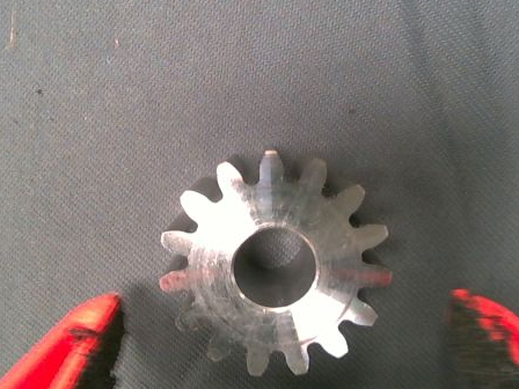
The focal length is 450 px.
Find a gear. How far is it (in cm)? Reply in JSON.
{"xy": [282, 206], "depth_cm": 8.5}
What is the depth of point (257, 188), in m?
0.086
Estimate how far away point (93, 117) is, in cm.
10.5
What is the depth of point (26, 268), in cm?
11.1
